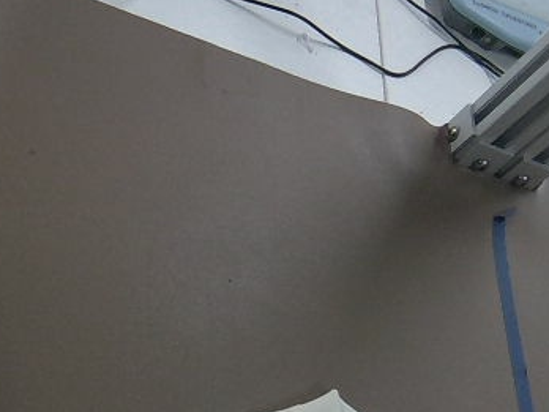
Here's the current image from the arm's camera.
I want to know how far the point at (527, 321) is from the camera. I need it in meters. 0.43 meters.
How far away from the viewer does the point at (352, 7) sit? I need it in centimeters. 72 centimeters.
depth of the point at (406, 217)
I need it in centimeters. 43 centimeters.
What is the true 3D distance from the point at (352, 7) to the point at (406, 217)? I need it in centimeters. 35 centimeters.
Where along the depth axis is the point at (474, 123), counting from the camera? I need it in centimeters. 47 centimeters.
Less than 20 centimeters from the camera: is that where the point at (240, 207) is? No.
